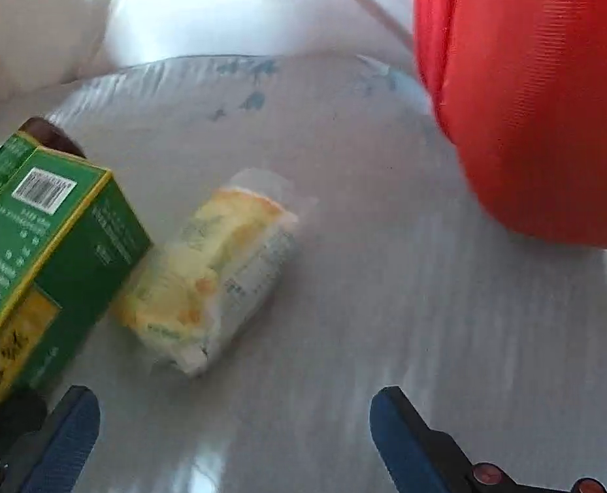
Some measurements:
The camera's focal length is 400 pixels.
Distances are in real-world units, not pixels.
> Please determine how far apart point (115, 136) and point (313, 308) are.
170 mm
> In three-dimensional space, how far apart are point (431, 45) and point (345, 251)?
98 mm
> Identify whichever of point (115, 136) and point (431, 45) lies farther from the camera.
Point (115, 136)
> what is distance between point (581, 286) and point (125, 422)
219 mm
